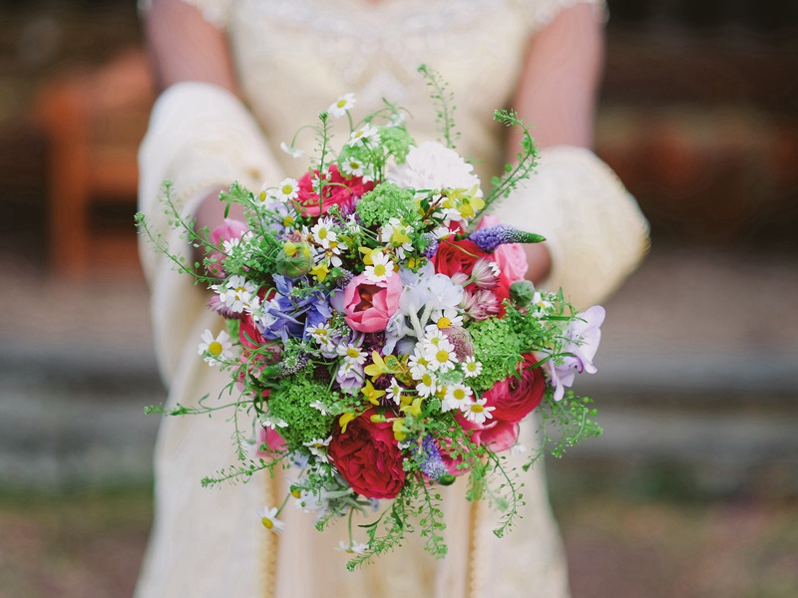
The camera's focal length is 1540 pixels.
Estimate the white flower @ (435, 169)'s real width, not how big it looks in the image. I need it in mm. No need to be exact.
70
Determine the physical width of the bouquet @ (384, 331). I need it in mm. No need to be exact.
333
Give me a length estimate for the purple flower @ (578, 349). I need it in mm. No need to be exact.
78
